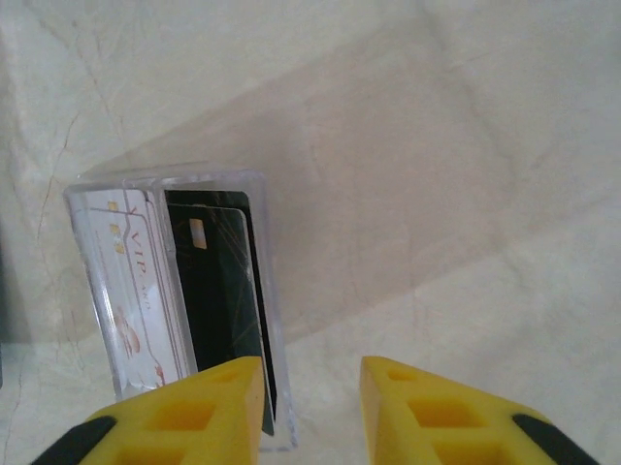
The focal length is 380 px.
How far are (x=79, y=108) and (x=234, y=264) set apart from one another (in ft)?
0.337

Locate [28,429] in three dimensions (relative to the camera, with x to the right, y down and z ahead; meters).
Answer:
(-0.140, 0.099, 0.191)

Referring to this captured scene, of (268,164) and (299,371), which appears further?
(299,371)

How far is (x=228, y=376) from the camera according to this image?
0.264 ft

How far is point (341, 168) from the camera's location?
0.179 m

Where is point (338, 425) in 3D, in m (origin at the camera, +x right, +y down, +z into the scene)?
(0.018, 0.108, 0.213)

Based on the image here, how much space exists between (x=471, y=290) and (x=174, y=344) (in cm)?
15.2

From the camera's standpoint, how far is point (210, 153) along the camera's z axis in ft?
0.560

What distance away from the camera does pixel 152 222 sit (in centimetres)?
12.5

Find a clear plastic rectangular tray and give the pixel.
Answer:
(165, 177)

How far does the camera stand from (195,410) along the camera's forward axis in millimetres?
70

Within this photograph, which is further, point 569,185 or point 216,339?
point 569,185

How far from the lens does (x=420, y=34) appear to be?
0.557 feet

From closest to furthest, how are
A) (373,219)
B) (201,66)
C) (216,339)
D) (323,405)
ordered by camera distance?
(216,339) < (201,66) < (373,219) < (323,405)

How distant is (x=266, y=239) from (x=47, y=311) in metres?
0.109

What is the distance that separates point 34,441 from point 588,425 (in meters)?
0.318

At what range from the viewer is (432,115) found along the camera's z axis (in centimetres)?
17.9

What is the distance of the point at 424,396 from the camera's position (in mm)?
70
